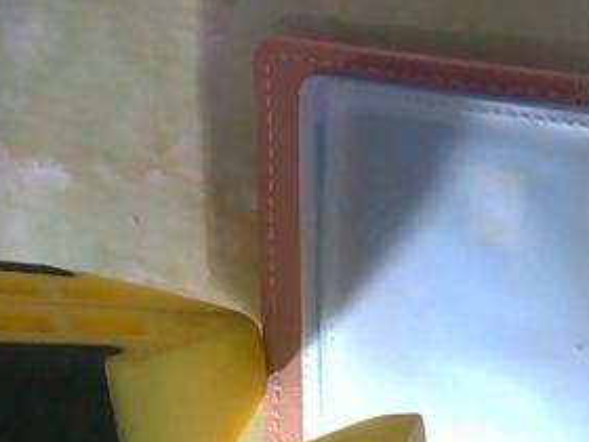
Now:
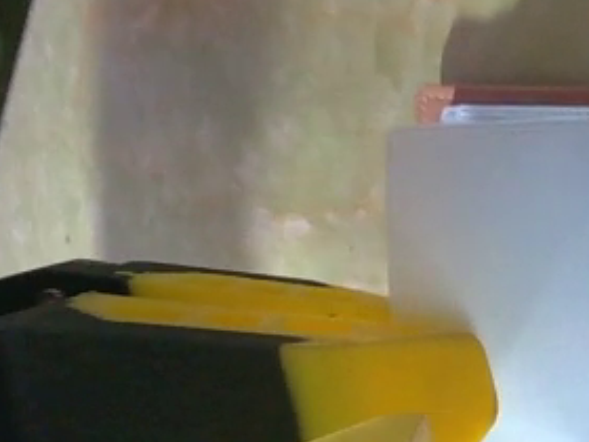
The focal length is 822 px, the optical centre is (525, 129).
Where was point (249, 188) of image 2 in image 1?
out of view
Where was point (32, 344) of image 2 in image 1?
moved
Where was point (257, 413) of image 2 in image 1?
moved
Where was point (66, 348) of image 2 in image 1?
moved
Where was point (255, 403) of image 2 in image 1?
moved
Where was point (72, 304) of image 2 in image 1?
moved
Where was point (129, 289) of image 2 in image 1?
moved
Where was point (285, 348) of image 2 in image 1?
moved
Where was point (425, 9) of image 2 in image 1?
out of view
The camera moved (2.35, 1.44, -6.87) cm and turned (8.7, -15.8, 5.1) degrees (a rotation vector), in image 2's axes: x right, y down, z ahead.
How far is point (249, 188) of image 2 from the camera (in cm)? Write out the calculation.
Same point in image 1: out of view, so can't triangulate
Depth by eye ≈ 28.3 cm
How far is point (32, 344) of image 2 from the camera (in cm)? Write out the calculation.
Same point in image 1: it moved, so can't triangulate
Depth by eye ≈ 10.2 cm
